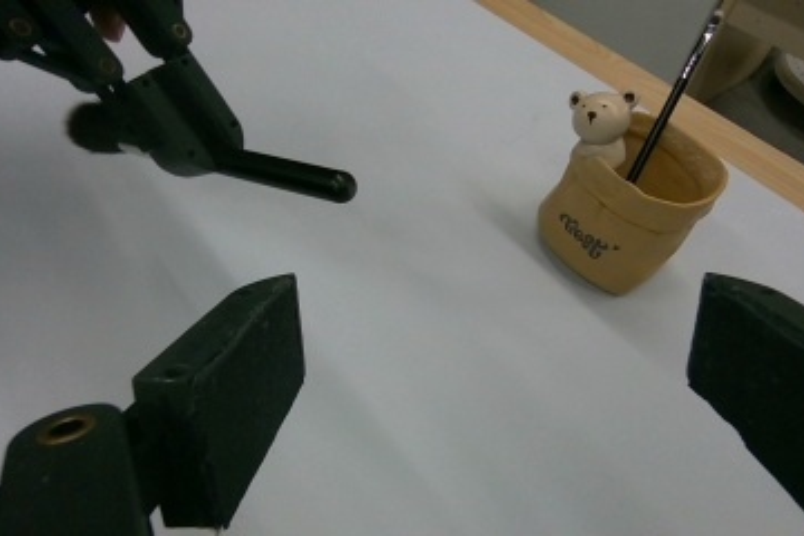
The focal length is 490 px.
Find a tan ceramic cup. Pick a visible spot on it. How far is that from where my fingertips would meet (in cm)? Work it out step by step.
Where the fingertips would meet: pixel (490, 296), depth ~ 11.2 cm
Tan ceramic cup: pixel (615, 224), depth ~ 25.0 cm
Ahead = object depth - fingertip depth = 25.0 - 11.2 = 13.8 cm
Right of the fingertips ~ 7.5 cm
Down from the fingertips ~ -2.9 cm
Straight-line distance = sqrt(ahead**2 + right**2 + down**2) = sqrt(13.8**2 + 7.5**2 + (-2.9)**2) = 16.0 cm
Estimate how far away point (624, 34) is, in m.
1.440
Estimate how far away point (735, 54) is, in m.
1.494
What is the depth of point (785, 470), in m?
0.077
